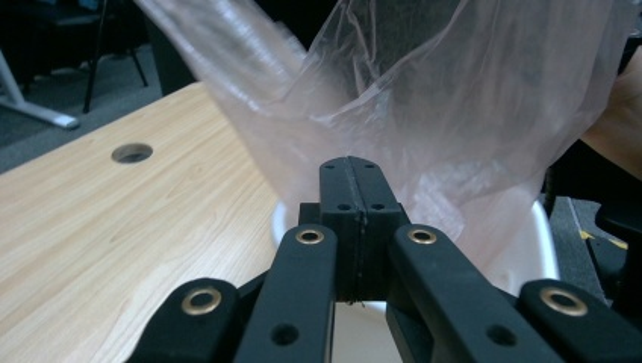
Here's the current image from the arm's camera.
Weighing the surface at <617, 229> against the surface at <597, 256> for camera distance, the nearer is the surface at <617, 229>.
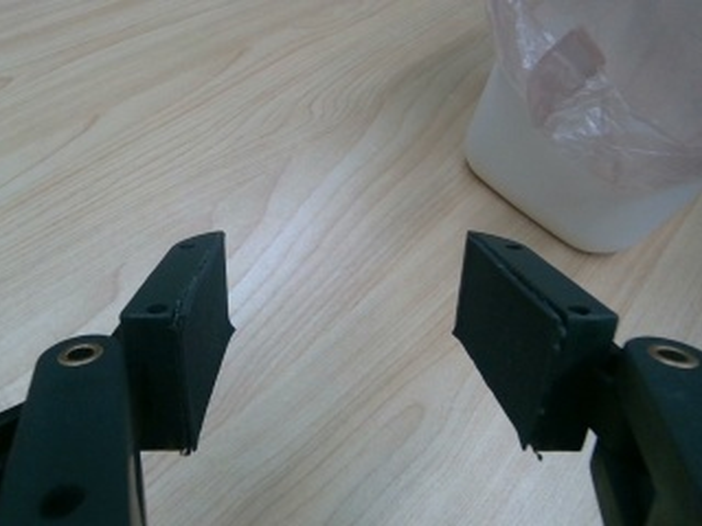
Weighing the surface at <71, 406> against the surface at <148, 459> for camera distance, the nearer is the surface at <71, 406>.
